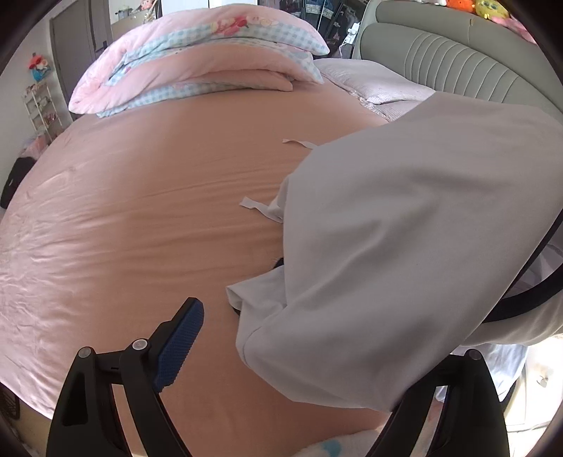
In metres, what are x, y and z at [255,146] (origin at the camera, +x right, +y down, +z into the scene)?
(-0.042, -0.171, 0.367)

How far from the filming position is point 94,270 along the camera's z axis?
217mm

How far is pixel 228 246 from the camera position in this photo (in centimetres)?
24.2

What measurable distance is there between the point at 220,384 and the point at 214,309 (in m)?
0.07

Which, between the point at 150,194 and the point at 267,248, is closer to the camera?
the point at 267,248

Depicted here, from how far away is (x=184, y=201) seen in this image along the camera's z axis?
11.23 inches

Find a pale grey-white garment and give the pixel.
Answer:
(405, 239)

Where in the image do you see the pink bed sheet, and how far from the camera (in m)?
[141, 218], 0.269 m

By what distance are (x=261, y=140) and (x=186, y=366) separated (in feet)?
1.24

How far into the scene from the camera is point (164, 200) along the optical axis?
0.944 ft

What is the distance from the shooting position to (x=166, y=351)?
6.7 centimetres

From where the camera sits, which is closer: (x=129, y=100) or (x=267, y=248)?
(x=267, y=248)

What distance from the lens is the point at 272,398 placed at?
0.15 m

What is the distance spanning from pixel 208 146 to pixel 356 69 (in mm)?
835

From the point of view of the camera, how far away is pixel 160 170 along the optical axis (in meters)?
0.33

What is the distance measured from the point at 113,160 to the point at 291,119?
43.0 centimetres

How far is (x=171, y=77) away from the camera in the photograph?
47.7 cm

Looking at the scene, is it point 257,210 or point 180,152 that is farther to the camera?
point 180,152

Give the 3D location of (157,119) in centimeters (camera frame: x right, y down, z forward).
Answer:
(-35.6, -35.4, 49.1)
